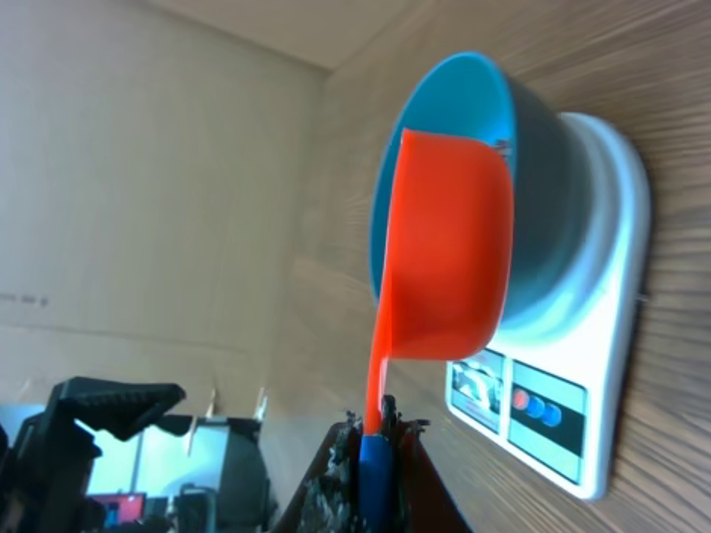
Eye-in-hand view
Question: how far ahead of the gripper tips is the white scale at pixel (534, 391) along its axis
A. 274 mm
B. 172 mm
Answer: B.

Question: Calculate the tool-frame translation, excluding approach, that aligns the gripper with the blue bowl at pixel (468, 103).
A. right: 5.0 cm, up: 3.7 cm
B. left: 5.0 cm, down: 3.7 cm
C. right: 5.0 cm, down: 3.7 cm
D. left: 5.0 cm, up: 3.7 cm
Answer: A.

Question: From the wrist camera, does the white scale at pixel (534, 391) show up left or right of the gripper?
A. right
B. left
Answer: A.

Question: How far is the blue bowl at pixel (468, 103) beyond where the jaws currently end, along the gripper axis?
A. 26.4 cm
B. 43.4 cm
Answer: A.

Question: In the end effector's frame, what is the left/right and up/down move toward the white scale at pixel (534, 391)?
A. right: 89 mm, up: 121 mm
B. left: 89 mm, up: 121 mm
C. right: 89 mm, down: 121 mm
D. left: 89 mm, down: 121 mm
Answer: C.

